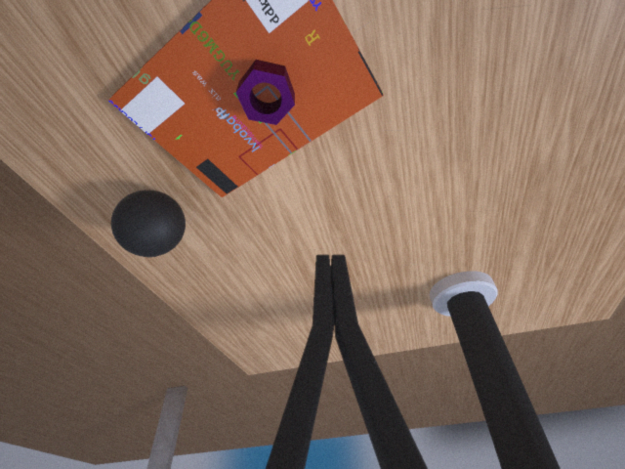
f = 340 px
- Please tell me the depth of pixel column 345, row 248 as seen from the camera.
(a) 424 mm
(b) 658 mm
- a
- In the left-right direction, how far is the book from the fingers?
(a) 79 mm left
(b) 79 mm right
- a
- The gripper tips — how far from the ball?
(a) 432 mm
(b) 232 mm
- b
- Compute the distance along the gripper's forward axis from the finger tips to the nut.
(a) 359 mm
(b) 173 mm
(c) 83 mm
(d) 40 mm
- b
